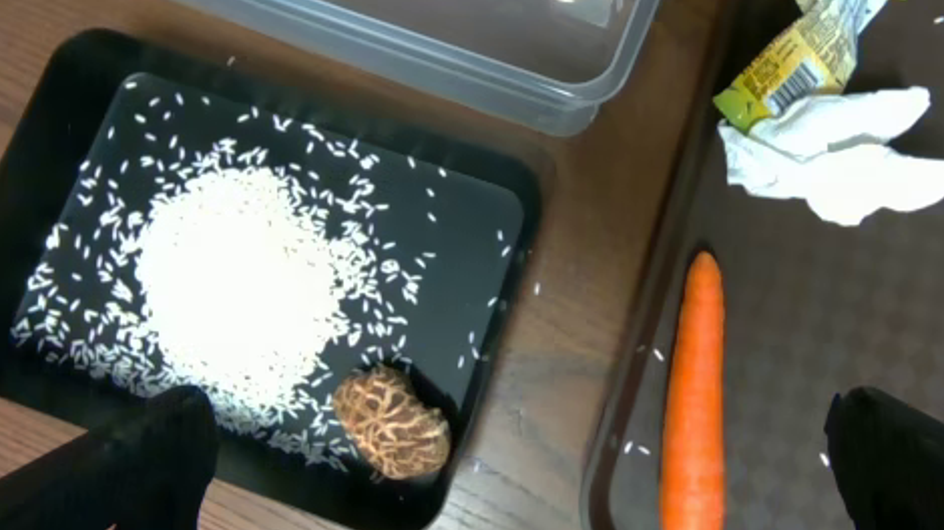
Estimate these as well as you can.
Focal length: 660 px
If an object sitting exactly at the photo's centre swapped places with the orange carrot, which way would the orange carrot move, left or right?
Answer:
Left.
If the orange carrot were slid straight up to the top edge of the photo, would it still be in the left half?
Answer:
No.
